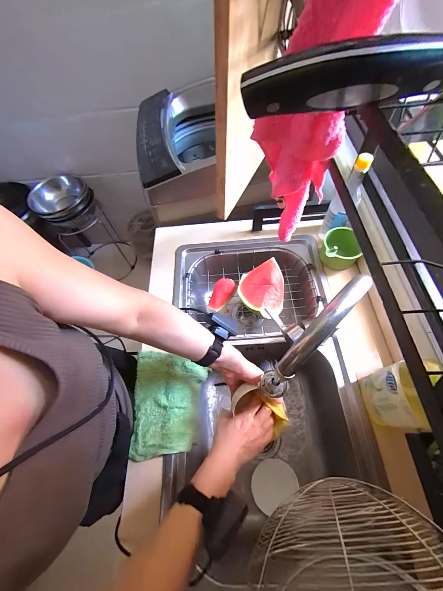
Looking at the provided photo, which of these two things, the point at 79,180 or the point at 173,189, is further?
the point at 79,180

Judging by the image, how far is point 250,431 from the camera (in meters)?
0.454

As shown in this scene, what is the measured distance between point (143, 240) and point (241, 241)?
1.011m

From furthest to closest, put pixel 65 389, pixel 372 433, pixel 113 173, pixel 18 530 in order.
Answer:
pixel 113 173, pixel 372 433, pixel 65 389, pixel 18 530

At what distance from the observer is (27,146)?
4.011ft

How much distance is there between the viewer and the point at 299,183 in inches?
8.93

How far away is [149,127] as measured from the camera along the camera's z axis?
2.744ft

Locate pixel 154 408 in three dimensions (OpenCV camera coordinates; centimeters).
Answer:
(-14.8, 24.9, 52.6)

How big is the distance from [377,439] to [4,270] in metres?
0.647

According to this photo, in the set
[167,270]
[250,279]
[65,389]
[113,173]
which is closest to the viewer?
[65,389]

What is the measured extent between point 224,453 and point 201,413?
284mm

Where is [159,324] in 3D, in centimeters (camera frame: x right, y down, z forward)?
(-10.1, 4.6, 38.8)

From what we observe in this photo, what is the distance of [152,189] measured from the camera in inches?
27.84

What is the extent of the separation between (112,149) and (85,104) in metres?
0.220

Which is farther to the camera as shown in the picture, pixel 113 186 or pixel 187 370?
pixel 113 186

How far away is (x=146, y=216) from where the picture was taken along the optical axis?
1.511 meters

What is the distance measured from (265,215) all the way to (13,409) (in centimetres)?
75.8

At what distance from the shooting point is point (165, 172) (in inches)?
27.37

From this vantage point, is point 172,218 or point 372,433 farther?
point 172,218

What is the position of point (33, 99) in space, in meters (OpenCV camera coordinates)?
(-0.812, -0.845, 1.034)

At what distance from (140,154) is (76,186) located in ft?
2.963

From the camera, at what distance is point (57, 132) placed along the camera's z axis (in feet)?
3.866

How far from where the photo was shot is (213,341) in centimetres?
45.7
